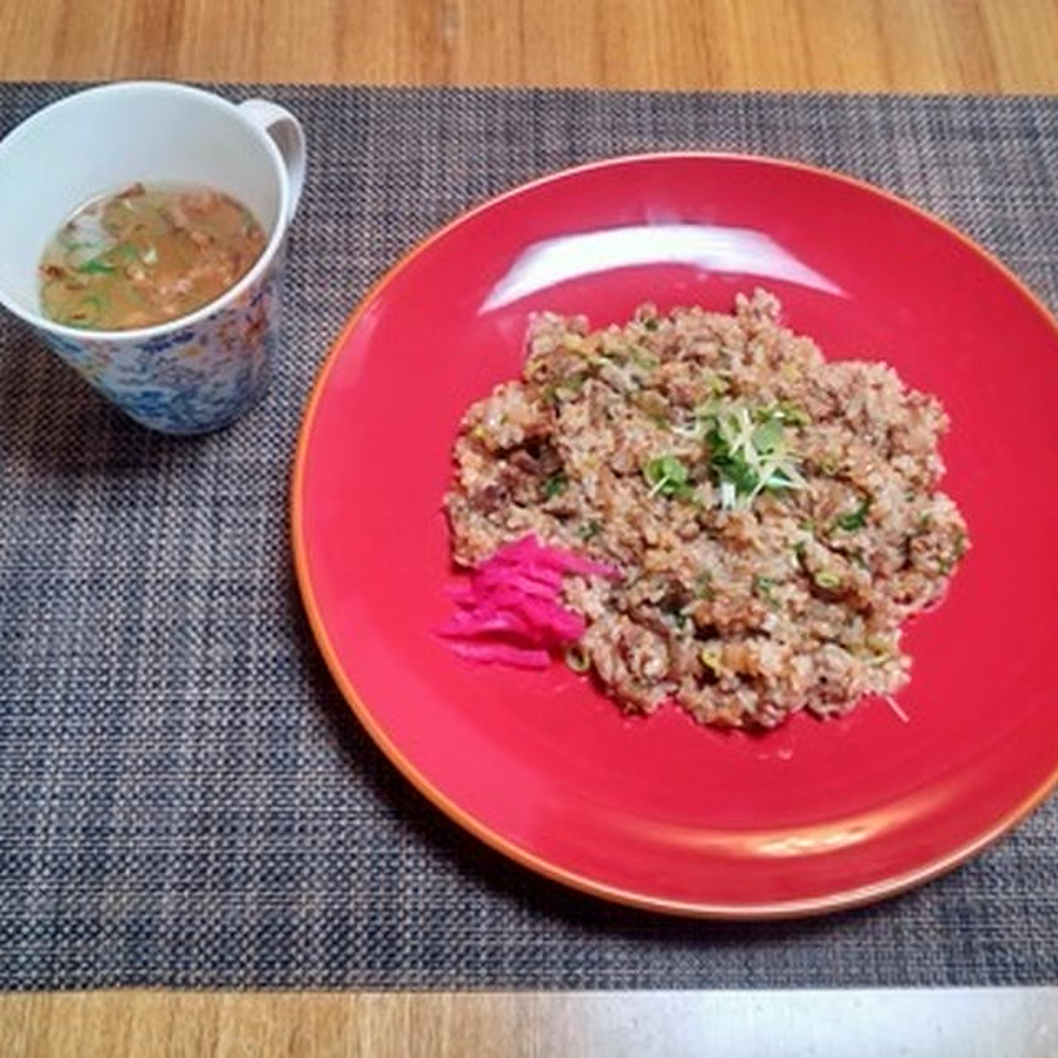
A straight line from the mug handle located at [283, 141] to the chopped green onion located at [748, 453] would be 7.1 inches long.
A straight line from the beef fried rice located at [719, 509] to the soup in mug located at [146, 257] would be 7.7 inches long.
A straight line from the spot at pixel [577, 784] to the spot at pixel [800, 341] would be 6.5 inches long.
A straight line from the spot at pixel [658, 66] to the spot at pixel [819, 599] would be 9.4 inches long.
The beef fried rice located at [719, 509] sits 24.6 inches from the camera.
